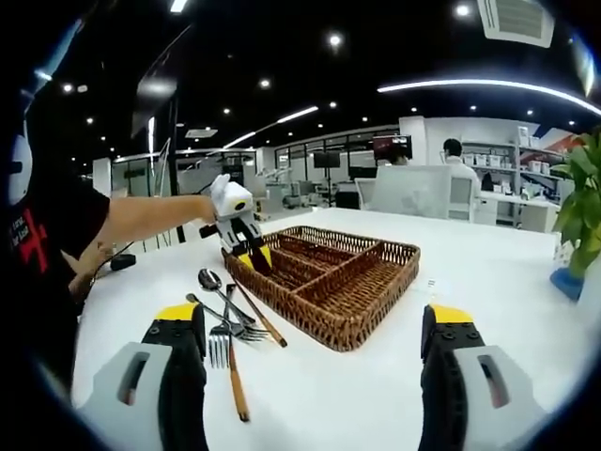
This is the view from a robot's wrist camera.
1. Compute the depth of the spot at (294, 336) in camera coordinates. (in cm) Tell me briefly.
22.4 cm, roughly.
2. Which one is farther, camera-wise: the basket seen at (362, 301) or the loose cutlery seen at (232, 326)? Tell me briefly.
I'd go with the basket.
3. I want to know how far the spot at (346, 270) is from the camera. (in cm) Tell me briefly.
That's 32.2 cm.
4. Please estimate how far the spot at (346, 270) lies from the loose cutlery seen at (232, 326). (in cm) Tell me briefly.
About 20.3 cm, straight-line.
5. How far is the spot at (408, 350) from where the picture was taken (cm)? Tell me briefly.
Approximately 17.6 cm.
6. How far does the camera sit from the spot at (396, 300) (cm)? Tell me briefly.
The camera is 26.2 cm from the spot at (396, 300).
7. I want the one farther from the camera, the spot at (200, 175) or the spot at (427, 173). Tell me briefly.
The farther one is the spot at (200, 175).
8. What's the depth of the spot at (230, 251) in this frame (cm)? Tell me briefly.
Around 36.4 cm.
